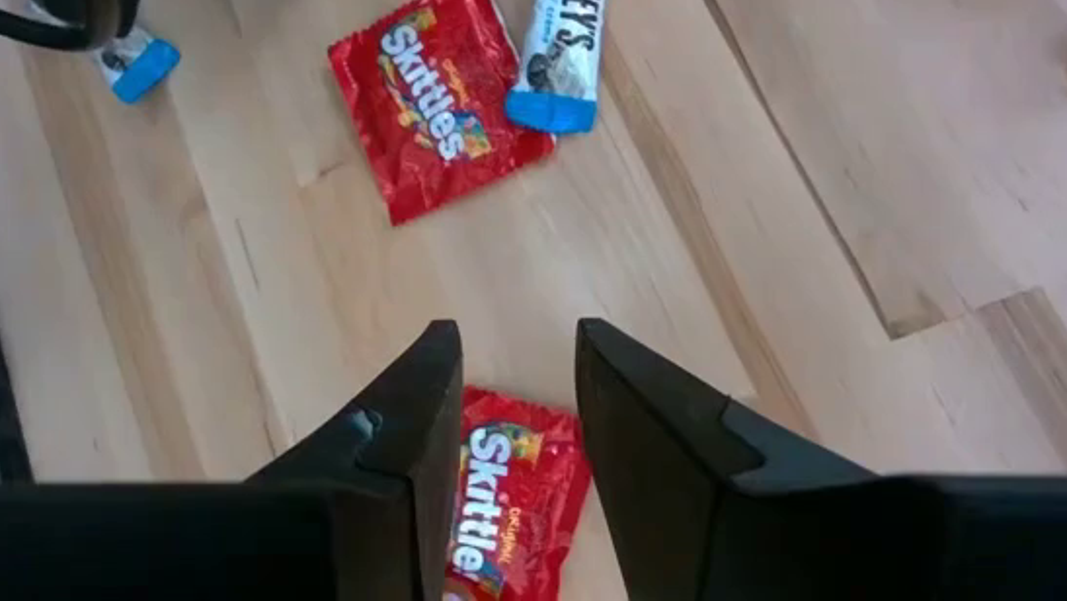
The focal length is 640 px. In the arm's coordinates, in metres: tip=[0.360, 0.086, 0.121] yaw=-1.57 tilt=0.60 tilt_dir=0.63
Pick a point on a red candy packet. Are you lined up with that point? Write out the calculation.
Red candy packet: at (426, 67)
Going straight down, the gripper lands at: (633, 337)
Error right in the picture: about -0.075 m
Error up in the picture: about 0.104 m
Picture right, in the arm's axes = (cos(yaw), sin(yaw)) = (cos(-1.57), sin(-1.57)) = (0.001, -1.000)
Picture up, in the arm's axes = (-sin(yaw), cos(yaw)) = (1.000, 0.001)
Move = error right * picture right + error up * picture up = -0.075 * (0.001, -1.000) + 0.104 * (1.000, 0.001) = (0.104, 0.075) m
Goal = tip + move = (0.360, 0.086) + (0.104, 0.075) = (0.464, 0.161) m
Length of the move = sqrt(0.104^2 + 0.075^2) = 0.128 m
Lined up (within 0.02 m)? 0.128 >= 0.02, so no
